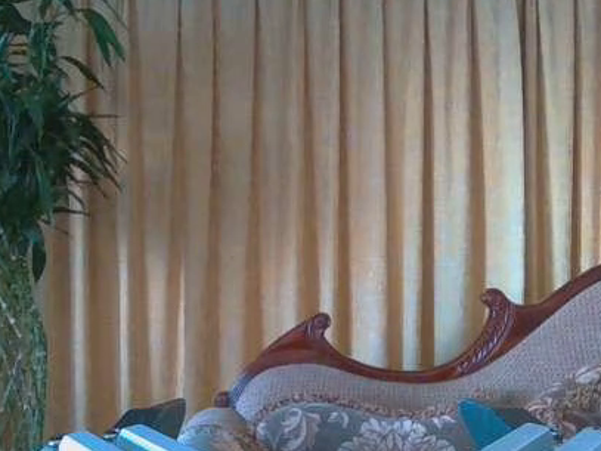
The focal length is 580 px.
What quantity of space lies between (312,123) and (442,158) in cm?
55.5

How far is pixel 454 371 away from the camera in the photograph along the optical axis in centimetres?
184.1

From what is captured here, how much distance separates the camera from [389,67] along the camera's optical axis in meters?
2.466

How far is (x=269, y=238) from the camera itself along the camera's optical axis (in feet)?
7.994

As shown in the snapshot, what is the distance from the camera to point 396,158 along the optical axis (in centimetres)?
243.1

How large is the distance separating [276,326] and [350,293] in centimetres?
33.5

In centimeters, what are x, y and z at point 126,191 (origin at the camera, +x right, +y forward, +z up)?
(-74.0, 248.3, 14.3)

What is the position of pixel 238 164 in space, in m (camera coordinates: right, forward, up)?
(-0.260, 2.467, 0.251)

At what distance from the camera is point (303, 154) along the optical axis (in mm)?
2454

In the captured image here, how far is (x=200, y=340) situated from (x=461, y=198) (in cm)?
123.5

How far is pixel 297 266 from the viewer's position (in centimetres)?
242.0

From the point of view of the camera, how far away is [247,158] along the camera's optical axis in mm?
2467

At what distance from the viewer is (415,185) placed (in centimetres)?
241.4

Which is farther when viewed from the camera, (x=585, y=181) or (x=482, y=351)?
(x=585, y=181)

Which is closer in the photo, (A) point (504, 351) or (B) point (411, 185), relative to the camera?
(A) point (504, 351)

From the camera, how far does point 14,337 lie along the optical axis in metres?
1.817

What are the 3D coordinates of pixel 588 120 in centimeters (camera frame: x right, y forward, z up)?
(118.7, 244.2, 43.0)

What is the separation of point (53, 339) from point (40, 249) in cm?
65.6

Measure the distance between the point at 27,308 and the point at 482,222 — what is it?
173.5 centimetres

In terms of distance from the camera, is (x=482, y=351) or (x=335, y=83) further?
(x=335, y=83)

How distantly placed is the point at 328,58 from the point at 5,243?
4.756 feet
